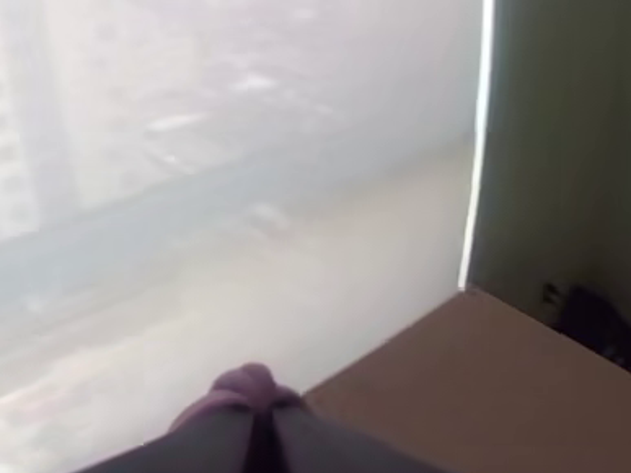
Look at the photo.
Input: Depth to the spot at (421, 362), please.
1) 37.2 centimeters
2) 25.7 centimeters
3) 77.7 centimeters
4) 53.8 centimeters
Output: 3
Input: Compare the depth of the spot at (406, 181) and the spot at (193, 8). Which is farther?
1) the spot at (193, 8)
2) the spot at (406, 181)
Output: 2
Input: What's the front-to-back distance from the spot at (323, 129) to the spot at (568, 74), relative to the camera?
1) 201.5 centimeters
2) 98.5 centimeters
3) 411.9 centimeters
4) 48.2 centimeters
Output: 4
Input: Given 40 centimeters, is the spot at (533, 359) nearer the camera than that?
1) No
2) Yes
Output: 1
